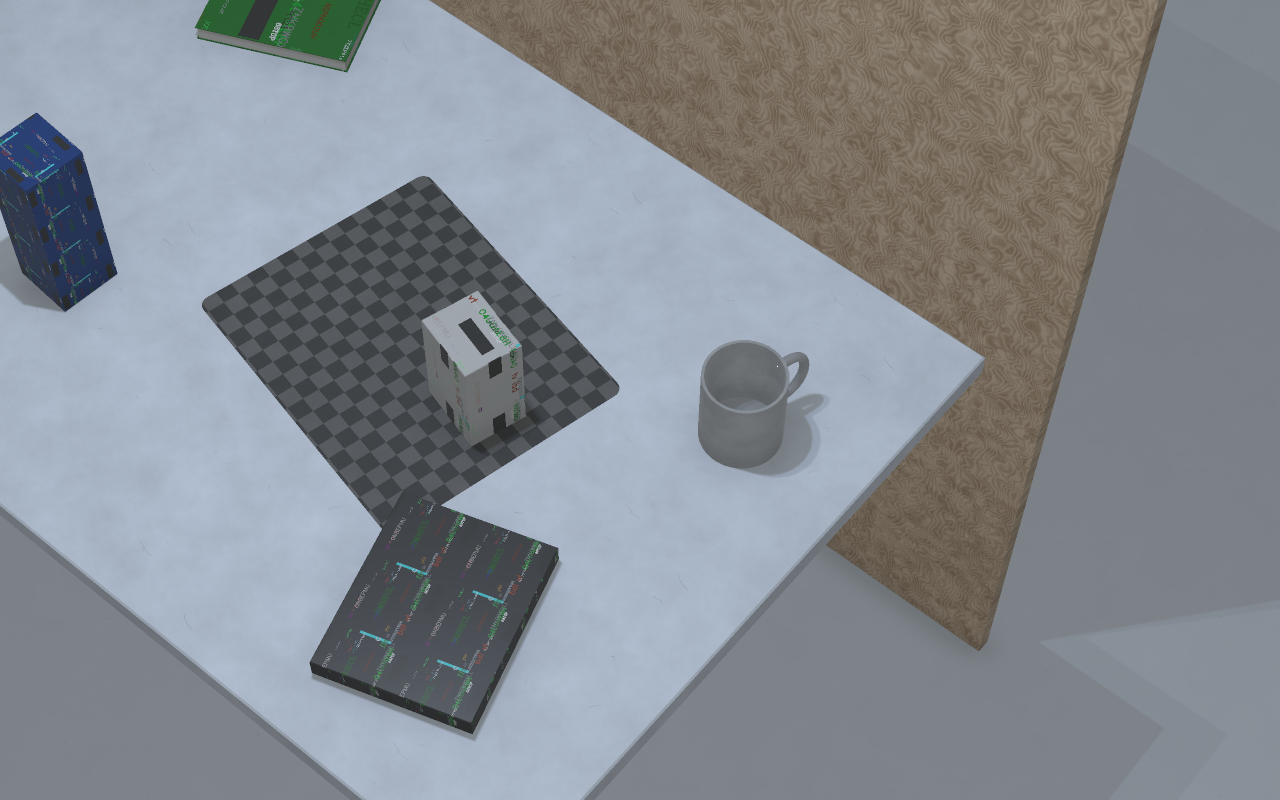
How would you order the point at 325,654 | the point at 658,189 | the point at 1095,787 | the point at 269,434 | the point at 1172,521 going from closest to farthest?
the point at 325,654 < the point at 269,434 < the point at 658,189 < the point at 1095,787 < the point at 1172,521

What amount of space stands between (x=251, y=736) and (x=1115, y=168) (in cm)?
140.1

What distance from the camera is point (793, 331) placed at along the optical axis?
2.392 meters

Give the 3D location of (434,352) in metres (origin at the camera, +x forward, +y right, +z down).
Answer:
(2.261, -0.195, -0.045)

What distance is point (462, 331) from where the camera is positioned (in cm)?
223.8

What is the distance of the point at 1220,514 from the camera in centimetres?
329.2

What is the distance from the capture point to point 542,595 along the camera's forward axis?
2.222 m

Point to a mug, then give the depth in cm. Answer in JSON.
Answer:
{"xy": [746, 389], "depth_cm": 233.1}

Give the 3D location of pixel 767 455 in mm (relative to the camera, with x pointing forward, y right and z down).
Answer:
(2297, 123, 54)

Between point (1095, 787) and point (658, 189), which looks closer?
point (658, 189)

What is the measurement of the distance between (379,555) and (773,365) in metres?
0.415

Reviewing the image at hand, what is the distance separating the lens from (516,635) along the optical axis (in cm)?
217.9

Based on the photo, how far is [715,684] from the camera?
10.302ft

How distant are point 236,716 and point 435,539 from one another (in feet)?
3.225

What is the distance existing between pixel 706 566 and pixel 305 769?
101.4cm

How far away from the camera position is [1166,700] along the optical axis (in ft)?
10.280

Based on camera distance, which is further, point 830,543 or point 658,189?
point 830,543

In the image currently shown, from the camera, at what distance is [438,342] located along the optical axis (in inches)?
87.87
